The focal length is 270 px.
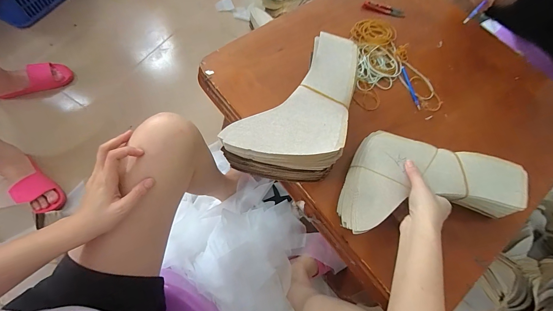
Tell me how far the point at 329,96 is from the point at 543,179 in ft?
1.396

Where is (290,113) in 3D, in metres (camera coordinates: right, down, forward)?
(0.021, -0.063, 0.416)

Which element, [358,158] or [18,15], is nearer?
[358,158]

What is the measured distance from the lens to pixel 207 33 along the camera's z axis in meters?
1.180

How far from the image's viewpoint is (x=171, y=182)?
43.3cm

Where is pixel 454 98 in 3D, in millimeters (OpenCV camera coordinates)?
(366, -117, 565)

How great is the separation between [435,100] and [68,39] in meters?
1.336

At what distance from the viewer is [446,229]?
470 mm

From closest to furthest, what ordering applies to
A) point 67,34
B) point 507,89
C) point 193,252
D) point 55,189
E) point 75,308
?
1. point 75,308
2. point 507,89
3. point 193,252
4. point 55,189
5. point 67,34

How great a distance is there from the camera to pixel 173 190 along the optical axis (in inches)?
17.52

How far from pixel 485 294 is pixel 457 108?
42.7 centimetres

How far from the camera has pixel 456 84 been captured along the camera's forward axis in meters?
0.582

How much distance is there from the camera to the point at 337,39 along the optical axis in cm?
48.7

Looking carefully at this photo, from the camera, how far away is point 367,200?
0.400 meters

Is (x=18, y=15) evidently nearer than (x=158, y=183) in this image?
No

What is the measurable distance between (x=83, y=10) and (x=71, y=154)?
0.683 metres

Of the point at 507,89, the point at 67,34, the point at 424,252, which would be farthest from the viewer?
the point at 67,34

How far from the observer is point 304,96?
43.3 centimetres

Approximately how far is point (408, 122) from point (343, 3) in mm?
329

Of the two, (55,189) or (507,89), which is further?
(55,189)

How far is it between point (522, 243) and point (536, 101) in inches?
12.75

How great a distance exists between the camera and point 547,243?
2.560 feet

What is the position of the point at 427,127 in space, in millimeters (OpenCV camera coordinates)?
(293, -55, 534)
